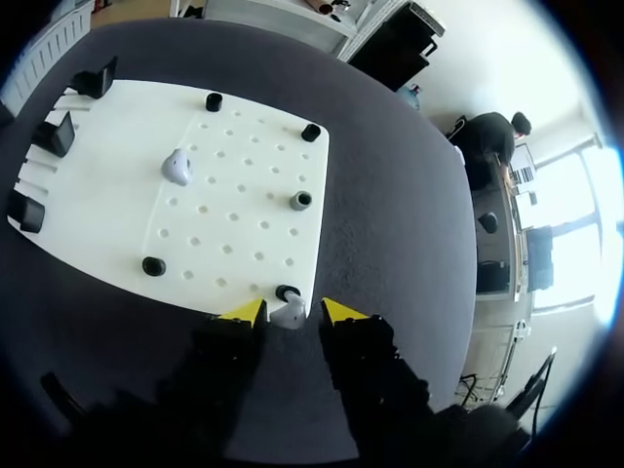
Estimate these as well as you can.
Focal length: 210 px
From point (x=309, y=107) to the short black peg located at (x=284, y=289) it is 16.4cm.
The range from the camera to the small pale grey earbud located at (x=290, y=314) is 9.3cm.
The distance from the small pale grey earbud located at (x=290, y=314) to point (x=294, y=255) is 4.7cm.
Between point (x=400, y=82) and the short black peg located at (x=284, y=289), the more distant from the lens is point (x=400, y=82).
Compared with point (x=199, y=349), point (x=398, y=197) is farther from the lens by 13.8cm.
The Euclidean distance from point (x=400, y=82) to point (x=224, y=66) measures 145.9cm.
